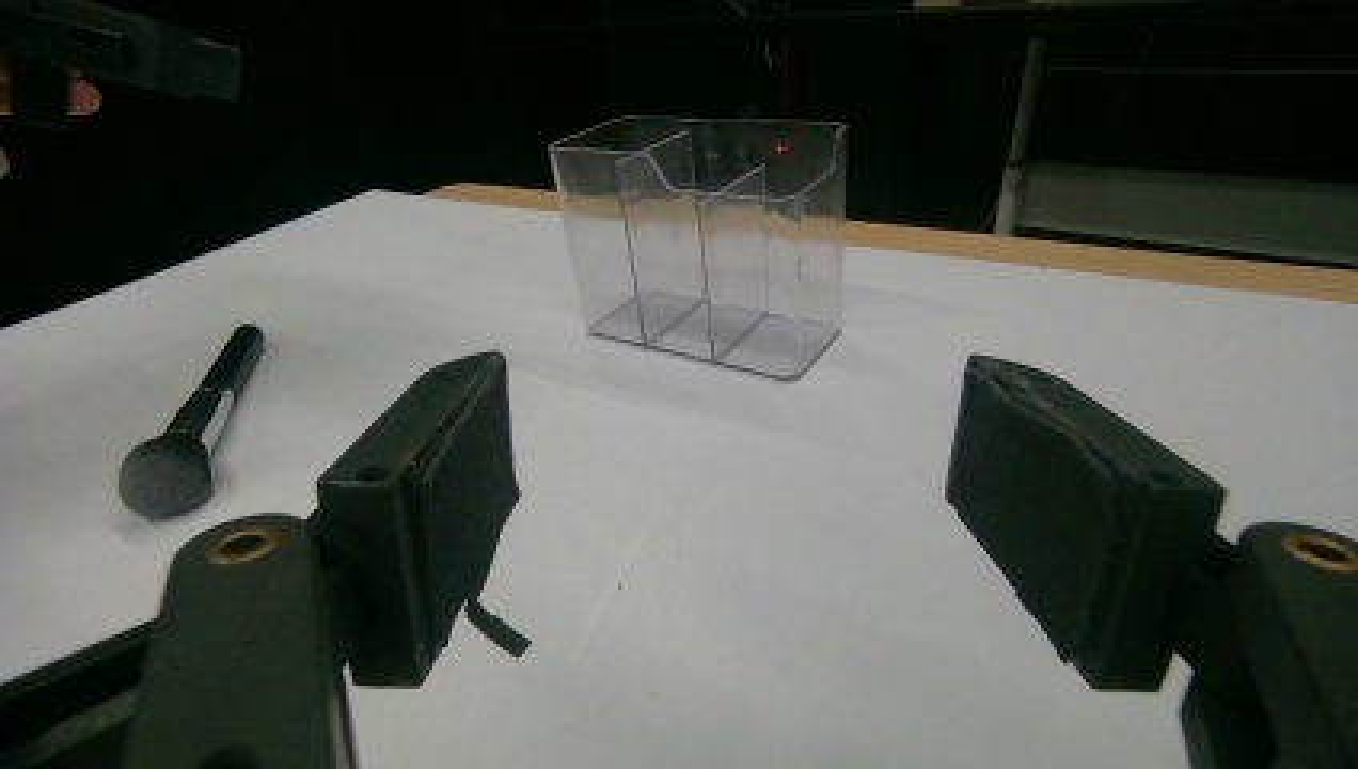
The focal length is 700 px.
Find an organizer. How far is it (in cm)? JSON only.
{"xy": [699, 200], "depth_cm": 29.2}
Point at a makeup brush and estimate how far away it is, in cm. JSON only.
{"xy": [168, 466], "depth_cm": 27.8}
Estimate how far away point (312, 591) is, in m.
0.06
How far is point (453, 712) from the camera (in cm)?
19.5
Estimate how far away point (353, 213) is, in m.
0.62
